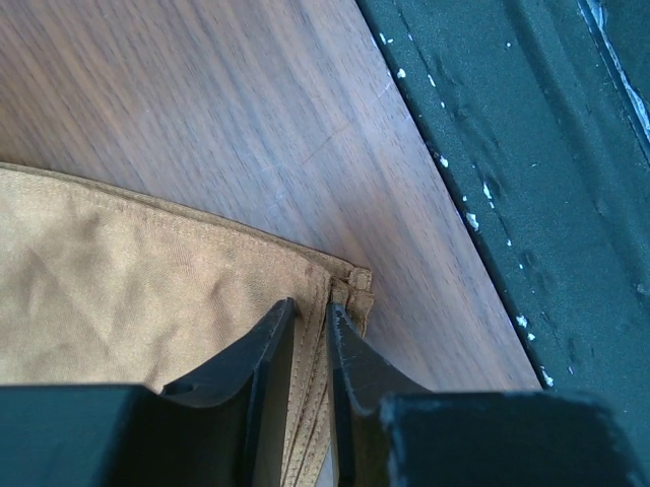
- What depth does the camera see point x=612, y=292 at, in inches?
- About 5.4 inches
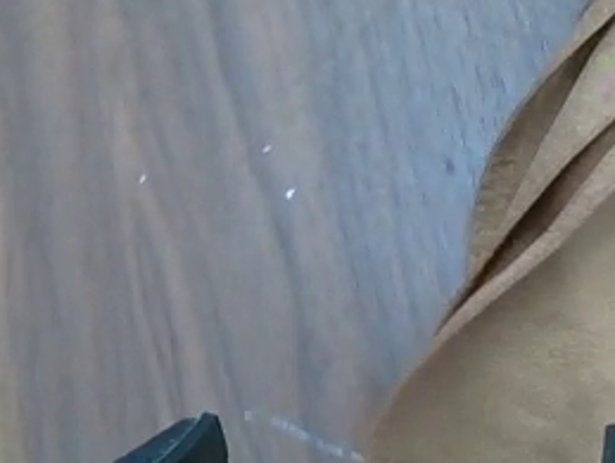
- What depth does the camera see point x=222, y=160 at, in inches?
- About 8.9 inches
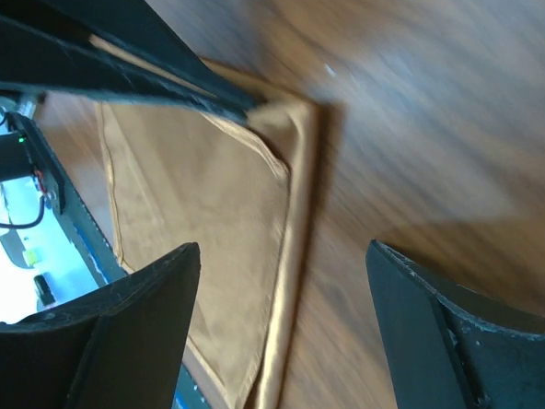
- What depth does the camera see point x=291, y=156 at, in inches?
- About 6.5 inches
